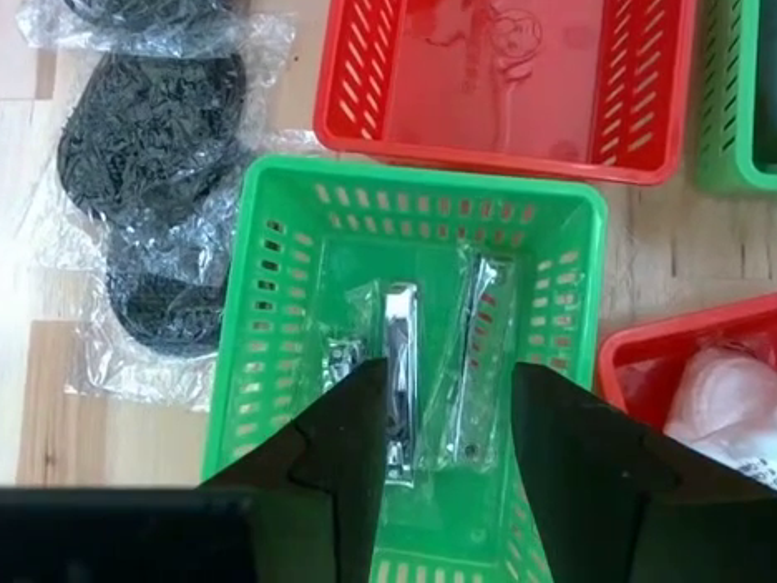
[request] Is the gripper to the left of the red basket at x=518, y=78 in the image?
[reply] yes
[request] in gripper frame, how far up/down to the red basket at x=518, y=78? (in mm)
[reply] Move 58 mm up.
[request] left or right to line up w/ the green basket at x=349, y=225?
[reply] Easy: left.
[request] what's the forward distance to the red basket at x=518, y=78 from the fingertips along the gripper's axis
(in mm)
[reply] About 145 mm.
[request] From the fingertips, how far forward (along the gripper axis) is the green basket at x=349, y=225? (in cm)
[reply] Estimated 11.0 cm.
